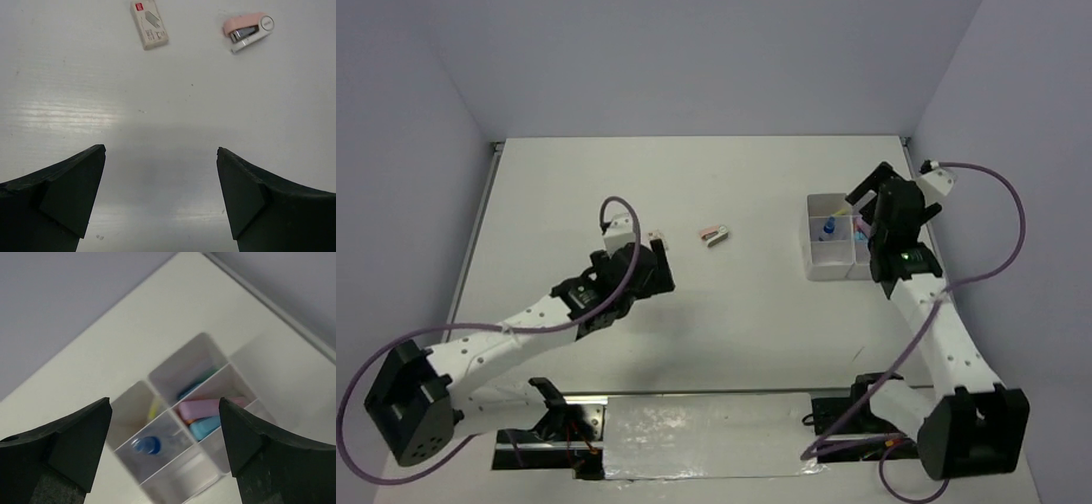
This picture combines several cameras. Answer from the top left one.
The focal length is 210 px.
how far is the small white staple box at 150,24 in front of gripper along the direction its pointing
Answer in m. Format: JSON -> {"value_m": 0.172}
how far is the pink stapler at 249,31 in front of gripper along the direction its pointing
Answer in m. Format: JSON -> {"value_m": 0.193}
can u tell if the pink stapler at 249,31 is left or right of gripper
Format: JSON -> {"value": "right"}
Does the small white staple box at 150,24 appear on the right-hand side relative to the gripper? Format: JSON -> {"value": false}
